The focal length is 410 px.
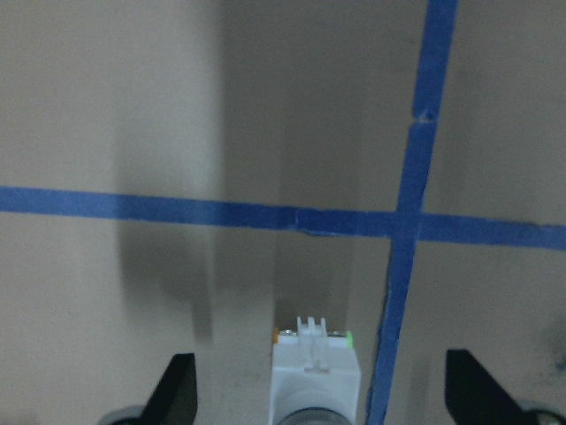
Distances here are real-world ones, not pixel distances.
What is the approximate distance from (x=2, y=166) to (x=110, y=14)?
0.07 m

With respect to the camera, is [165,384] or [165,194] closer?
[165,384]

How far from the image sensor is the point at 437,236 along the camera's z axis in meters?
0.16

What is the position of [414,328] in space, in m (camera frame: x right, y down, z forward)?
(0.052, 0.049, 0.170)

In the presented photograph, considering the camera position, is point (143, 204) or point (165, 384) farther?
point (143, 204)

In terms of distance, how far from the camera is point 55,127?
146 mm

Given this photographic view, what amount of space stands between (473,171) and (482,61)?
0.04 m

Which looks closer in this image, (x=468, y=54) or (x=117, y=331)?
(x=468, y=54)

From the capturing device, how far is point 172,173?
151 mm

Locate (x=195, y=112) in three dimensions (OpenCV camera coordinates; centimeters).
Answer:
(-3.3, -3.5, 14.5)

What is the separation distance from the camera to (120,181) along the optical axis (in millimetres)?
151

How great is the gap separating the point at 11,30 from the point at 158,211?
7.7 cm

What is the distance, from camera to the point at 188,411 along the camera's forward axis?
0.13m

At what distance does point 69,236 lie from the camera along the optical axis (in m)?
0.16

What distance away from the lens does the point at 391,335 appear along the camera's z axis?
171 millimetres

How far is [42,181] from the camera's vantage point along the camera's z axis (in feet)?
0.49

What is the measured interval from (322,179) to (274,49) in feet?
0.16

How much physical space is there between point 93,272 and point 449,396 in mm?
140

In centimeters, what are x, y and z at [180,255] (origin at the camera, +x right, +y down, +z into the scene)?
(-4.2, 1.8, 15.9)

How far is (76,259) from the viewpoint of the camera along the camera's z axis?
160mm

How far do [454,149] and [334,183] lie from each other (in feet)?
0.15
